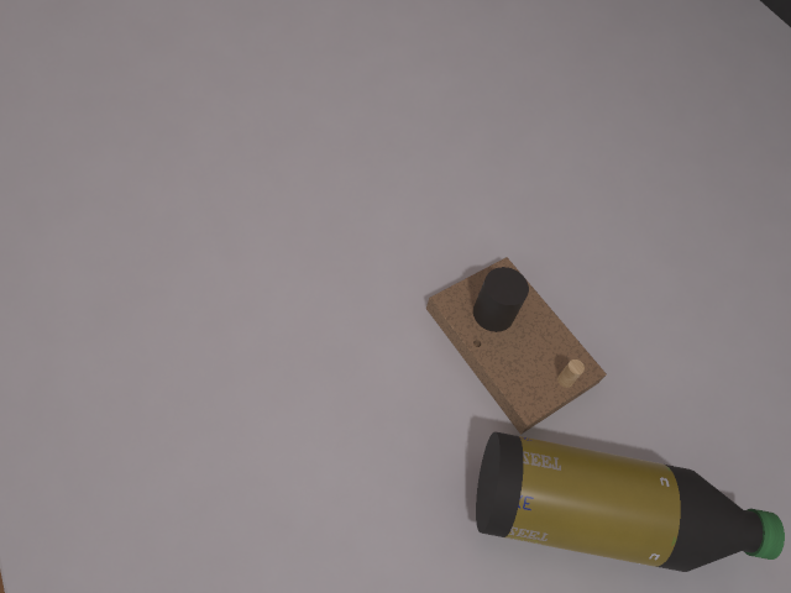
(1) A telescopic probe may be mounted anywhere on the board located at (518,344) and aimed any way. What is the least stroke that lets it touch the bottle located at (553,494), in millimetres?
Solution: 19
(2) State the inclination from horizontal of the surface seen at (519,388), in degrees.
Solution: 0
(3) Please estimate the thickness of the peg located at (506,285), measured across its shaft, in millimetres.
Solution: 33
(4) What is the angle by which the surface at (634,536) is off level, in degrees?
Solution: 47
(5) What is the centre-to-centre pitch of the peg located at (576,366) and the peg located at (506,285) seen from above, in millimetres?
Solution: 74
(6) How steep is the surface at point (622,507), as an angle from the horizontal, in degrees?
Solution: 17
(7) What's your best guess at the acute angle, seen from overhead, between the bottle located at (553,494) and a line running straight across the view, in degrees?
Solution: 9
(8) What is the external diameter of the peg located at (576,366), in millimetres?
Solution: 12
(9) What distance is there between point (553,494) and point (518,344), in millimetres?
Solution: 134
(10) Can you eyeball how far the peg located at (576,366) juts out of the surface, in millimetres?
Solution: 24
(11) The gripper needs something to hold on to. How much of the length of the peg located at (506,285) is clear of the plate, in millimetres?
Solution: 41
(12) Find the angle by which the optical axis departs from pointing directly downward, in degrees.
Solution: 32
